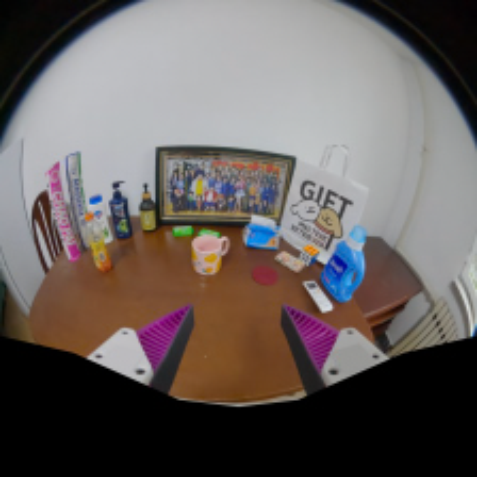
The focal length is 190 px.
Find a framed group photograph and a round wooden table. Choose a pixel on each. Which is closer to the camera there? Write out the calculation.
Framed group photograph: at (224, 184), depth ≈ 78.9 cm
Round wooden table: at (150, 299), depth ≈ 46.7 cm
Depths: 46.7 < 78.9
Closer to the camera: round wooden table
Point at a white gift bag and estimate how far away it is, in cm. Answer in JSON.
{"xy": [324, 203], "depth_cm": 62.8}
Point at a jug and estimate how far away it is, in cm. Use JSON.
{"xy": [343, 262], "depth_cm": 51.5}
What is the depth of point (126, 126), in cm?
60.5
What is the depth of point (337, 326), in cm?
45.4
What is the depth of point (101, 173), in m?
0.686
